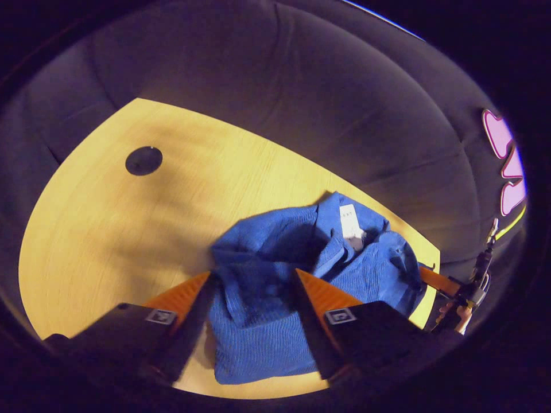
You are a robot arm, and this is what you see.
Is the wooden table seen at (114, 229) less than 43 centimetres away from where the picture was taken? Write 1 for yes and 0 for no.
1

What distance is the point at (136, 108) from the camera at? (Unit: cm)
23.4 centimetres

Estimate how far from the lens the blue knit garment seen at (275, 258) is. (Unit: cm)
23.2 centimetres

farther from camera: the point at (328, 320) than the point at (98, 213)? Write 1 for yes and 0 for no.
0

Estimate how far from the lens the point at (183, 319) is. (Unit: cm)
6.8 centimetres

Which one's further back, the point at (249, 95) or the point at (214, 215)?
The point at (214, 215)

